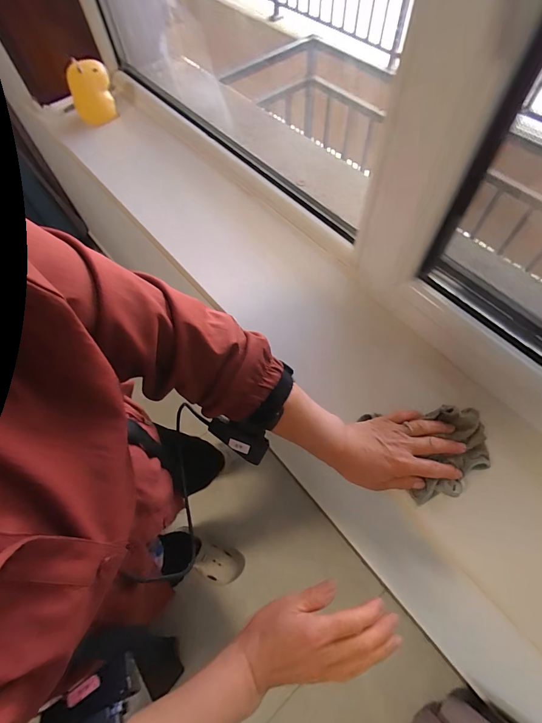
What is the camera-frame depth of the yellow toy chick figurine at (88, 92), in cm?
69.9
